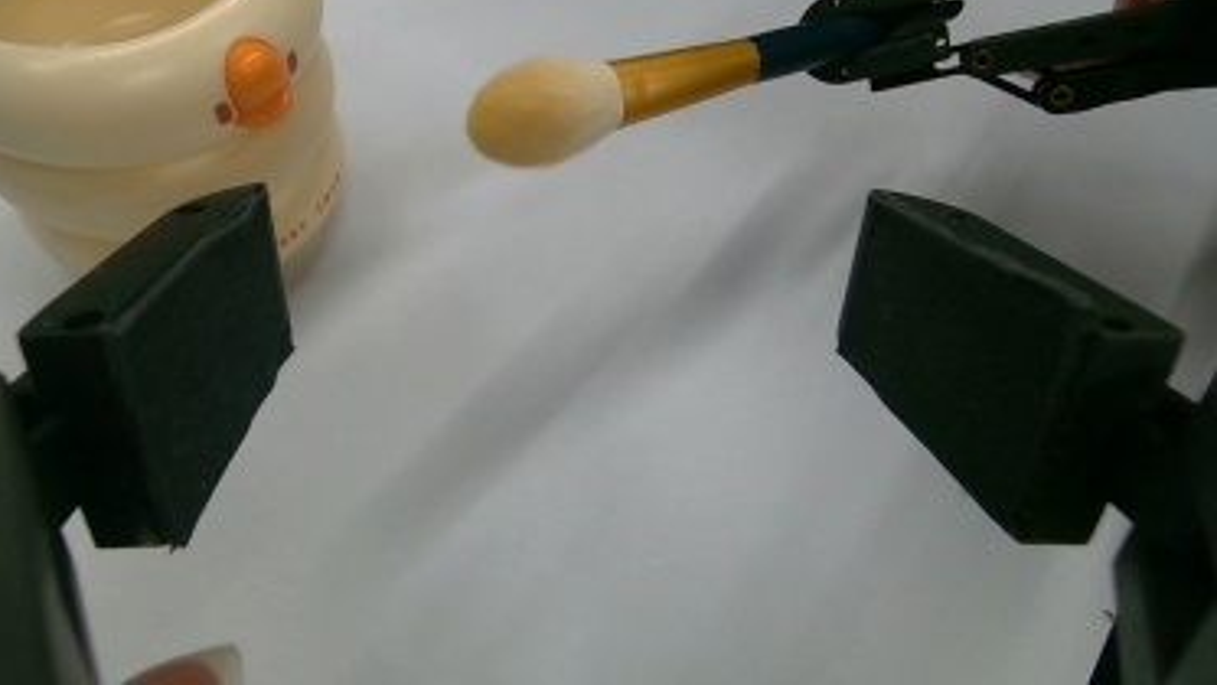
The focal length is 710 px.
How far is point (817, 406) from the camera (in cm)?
24.2
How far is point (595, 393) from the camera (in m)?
0.234
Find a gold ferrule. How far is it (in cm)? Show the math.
Position in the image: (680, 76)
Opposite edges: (683, 49), (692, 103)
Size in pixels = sqrt((692 - 683)^2 + (103 - 49)^2) = 55 px
True size: about 1.3 cm
Depth = focal length * true size / size in pixels = 710 * 1.3 / 55 = 16.8 cm
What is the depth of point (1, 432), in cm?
6.0
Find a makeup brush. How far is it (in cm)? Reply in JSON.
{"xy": [556, 102], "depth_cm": 14.9}
